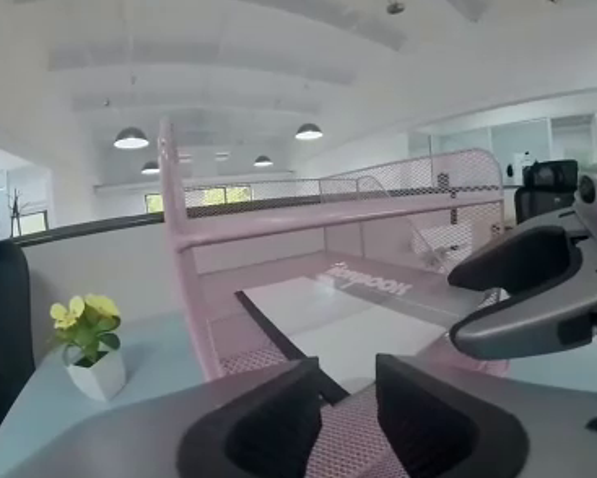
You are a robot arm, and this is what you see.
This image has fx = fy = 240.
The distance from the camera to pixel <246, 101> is 174.3 in.
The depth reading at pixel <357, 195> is 13.3 in.
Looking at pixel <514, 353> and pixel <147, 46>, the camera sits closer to pixel <514, 353>.
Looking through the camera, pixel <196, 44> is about 117.2 in away.
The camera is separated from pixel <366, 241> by 13.4 in.
